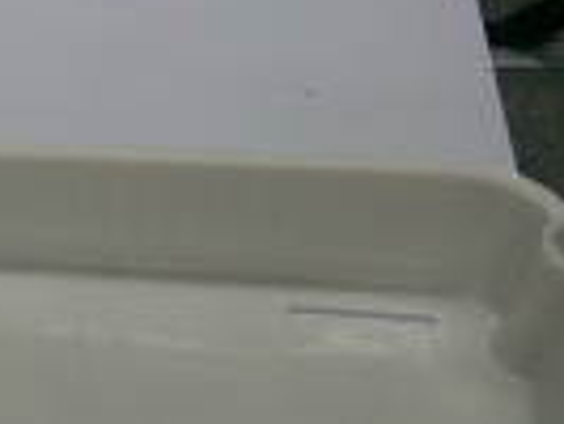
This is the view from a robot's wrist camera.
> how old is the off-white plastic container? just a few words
can't tell from the photo
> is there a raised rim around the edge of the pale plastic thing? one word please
yes
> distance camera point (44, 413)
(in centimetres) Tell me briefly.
Maybe 20.5 cm.
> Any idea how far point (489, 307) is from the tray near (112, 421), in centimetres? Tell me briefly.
~9.5 cm
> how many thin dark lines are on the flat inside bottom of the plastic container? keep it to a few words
just one
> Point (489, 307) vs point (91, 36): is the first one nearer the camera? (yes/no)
Yes.
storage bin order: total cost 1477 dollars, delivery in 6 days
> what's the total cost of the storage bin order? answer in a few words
1477 dollars
